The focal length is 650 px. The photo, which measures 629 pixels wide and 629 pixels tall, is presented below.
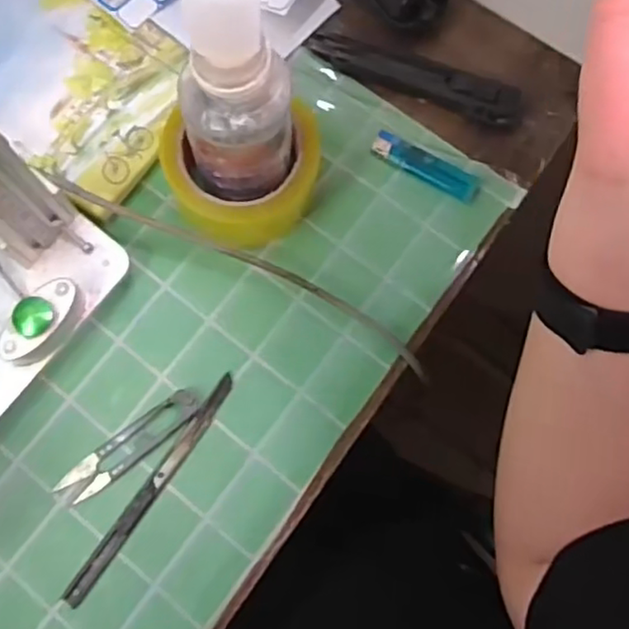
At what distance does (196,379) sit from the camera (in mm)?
426

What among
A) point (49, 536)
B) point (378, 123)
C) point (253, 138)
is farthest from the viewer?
point (378, 123)

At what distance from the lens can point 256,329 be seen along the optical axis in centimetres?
43.4

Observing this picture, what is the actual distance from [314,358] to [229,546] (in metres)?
0.125

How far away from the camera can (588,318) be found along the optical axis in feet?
0.910

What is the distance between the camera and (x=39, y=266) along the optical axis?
410mm

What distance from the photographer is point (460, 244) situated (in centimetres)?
44.8

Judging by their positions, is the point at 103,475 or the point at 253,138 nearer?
the point at 253,138

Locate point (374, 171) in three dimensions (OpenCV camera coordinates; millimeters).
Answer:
(42, -102, 460)

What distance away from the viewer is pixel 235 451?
41.9 centimetres

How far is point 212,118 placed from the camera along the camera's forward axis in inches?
13.13

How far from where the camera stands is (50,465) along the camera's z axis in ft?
1.351

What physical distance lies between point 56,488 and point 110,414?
0.054 metres

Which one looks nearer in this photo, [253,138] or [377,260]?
[253,138]

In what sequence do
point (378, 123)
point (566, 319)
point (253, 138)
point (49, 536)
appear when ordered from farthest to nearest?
point (378, 123), point (49, 536), point (253, 138), point (566, 319)

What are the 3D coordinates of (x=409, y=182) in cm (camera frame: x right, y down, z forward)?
(6.6, -9.3, 45.7)

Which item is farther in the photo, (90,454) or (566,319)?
(90,454)

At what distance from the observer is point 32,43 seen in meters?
0.452

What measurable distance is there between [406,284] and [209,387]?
0.485 ft

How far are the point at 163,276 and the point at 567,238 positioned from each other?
0.863 ft

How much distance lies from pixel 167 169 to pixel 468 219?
20.6cm

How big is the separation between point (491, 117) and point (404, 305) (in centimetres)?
14.8

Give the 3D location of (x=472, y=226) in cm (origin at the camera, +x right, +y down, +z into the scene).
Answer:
(10.8, -6.1, 45.1)
